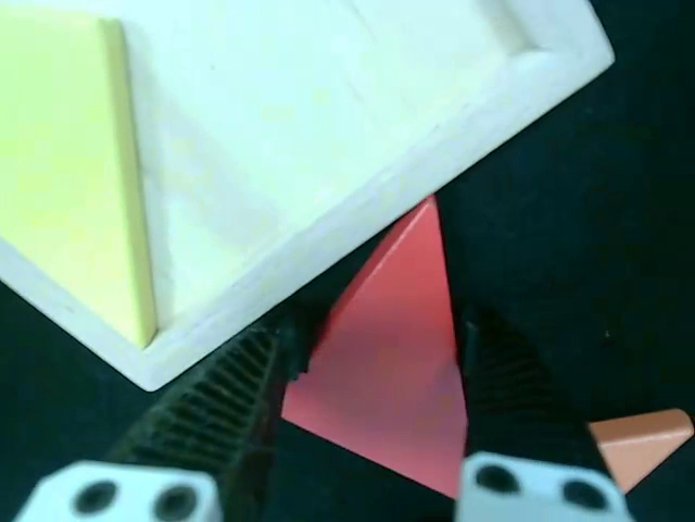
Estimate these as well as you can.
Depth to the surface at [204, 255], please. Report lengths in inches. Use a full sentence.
Looking through the camera, the surface at [204, 255] is about 4 inches away.

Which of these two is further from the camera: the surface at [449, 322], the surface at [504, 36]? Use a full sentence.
Checking the surface at [449, 322] against the surface at [504, 36], the farther from the camera turns out to be the surface at [449, 322].

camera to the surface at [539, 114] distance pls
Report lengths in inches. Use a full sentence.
The surface at [539, 114] appears at a camera distance of 4 inches.

